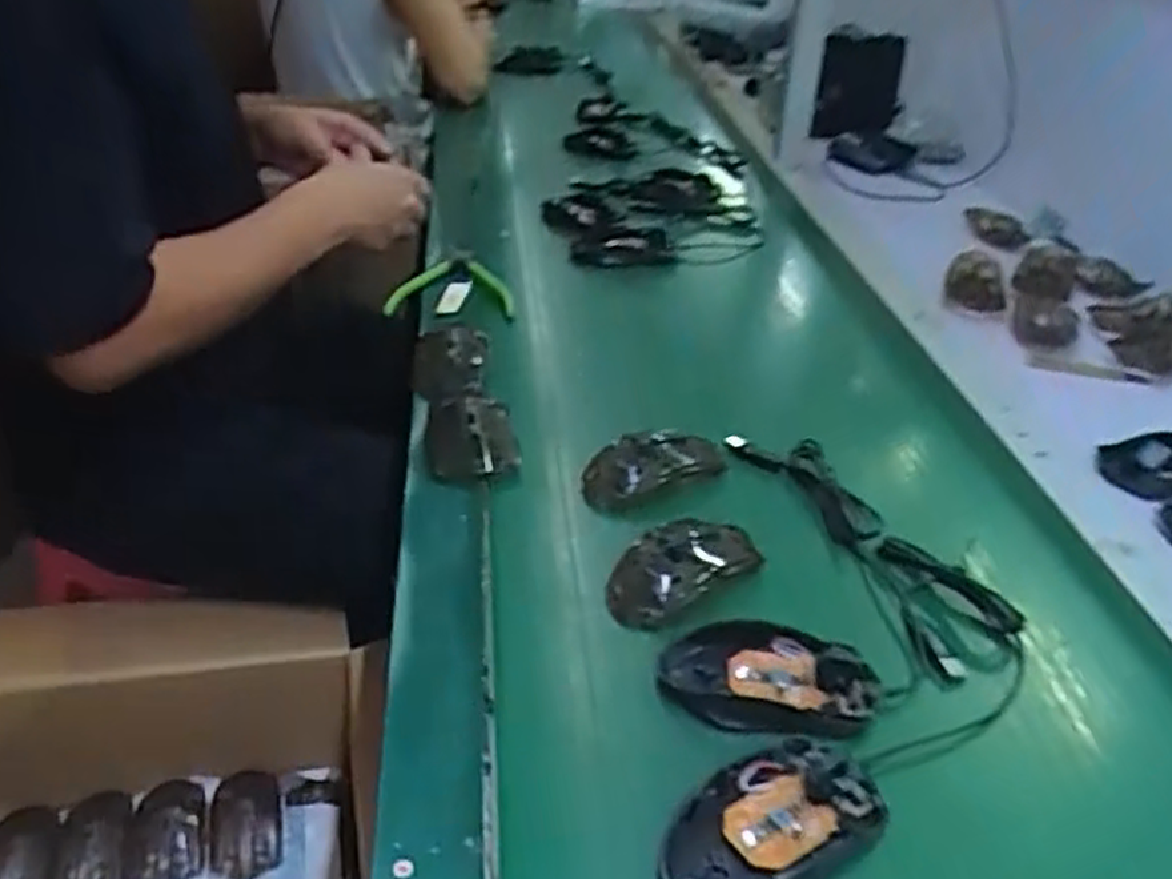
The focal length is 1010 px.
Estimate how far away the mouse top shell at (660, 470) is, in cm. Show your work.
Endpoints: (583, 498), (717, 444)
Real size ≈ 10.1 cm
Apparent size = √((717 − 583)² + (498 − 444)²) = 144 px
Depth = focal length × real size / apparent size = 1010 × 10.1 / 144 = 70.8 cm
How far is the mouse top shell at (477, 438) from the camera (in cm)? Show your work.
Endpoints: (423, 438), (516, 438)
Real size ≈ 6.6 cm
Apparent size = 516 − 423 = 93 px
Depth = focal length × real size / apparent size = 1010 × 6.6 / 93 = 71.7 cm
